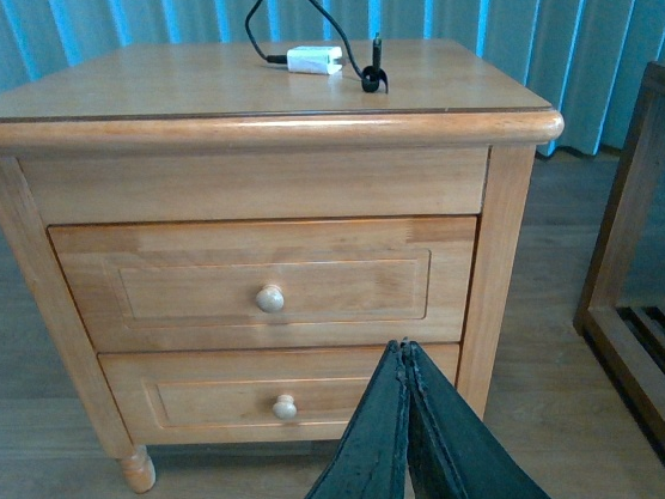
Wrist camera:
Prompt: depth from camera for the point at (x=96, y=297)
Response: 45.5 cm

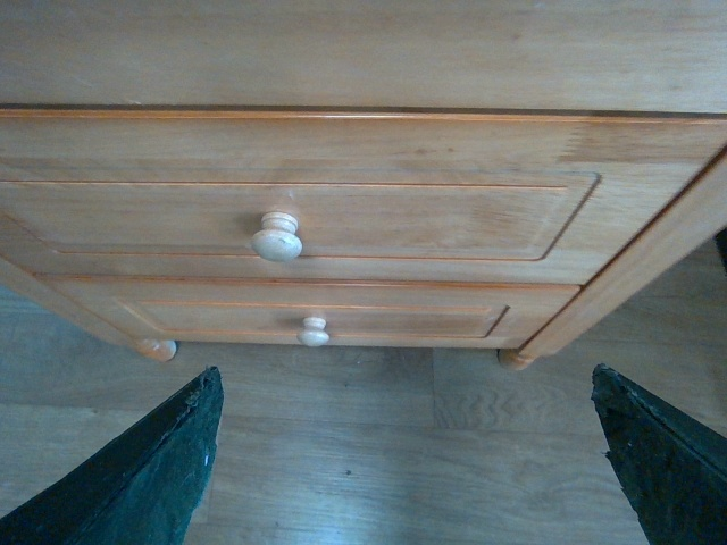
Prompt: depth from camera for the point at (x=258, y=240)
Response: 21.9 cm

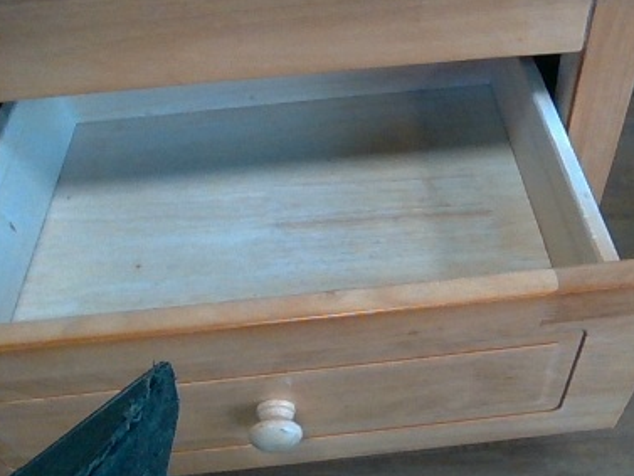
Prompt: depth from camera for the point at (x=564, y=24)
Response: 35.6 cm

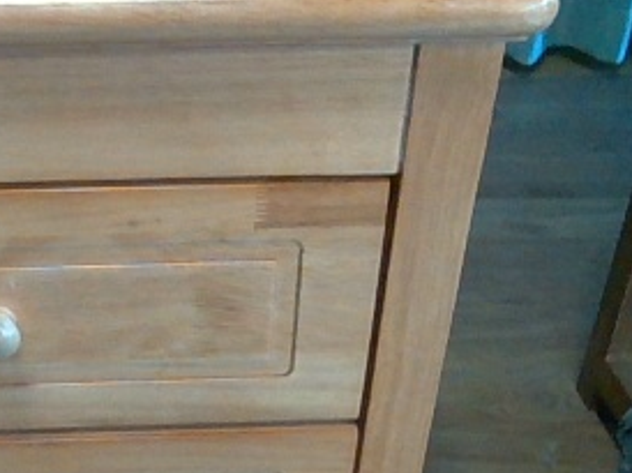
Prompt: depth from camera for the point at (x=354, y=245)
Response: 44.2 cm

